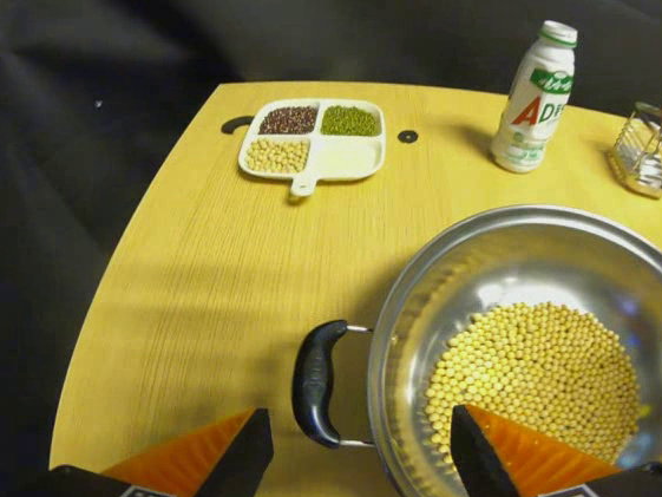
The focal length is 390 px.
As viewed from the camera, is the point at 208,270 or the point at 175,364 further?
the point at 208,270

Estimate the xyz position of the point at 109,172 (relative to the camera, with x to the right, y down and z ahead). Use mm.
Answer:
(-441, -166, 642)

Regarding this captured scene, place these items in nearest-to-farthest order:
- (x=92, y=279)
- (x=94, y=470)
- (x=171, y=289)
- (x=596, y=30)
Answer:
(x=94, y=470) < (x=171, y=289) < (x=596, y=30) < (x=92, y=279)

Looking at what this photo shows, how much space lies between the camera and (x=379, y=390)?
0.186 m

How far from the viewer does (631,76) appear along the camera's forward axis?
0.480 m

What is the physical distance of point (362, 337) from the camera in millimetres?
281

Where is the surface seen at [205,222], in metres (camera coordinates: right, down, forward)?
(-0.124, -0.029, 0.358)

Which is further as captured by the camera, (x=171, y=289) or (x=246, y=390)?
(x=171, y=289)

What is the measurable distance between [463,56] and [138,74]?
0.565m

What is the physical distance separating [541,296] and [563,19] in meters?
0.560

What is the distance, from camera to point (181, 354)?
26.9 centimetres

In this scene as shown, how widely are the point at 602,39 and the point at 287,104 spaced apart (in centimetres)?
57.6

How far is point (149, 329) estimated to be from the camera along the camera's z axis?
0.282 meters

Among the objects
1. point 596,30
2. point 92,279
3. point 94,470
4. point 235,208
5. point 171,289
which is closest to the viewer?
point 94,470

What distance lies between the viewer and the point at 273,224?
0.357 metres

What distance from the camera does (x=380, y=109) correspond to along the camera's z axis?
1.494 ft

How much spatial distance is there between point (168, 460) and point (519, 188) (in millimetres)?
427

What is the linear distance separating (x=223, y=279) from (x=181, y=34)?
1.561ft

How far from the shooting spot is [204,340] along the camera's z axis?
0.912 ft

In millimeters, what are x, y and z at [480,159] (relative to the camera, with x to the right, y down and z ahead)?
(181, -123, 423)

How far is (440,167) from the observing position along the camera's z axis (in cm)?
41.5

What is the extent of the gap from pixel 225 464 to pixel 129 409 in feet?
0.640

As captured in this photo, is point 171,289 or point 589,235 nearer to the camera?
point 589,235
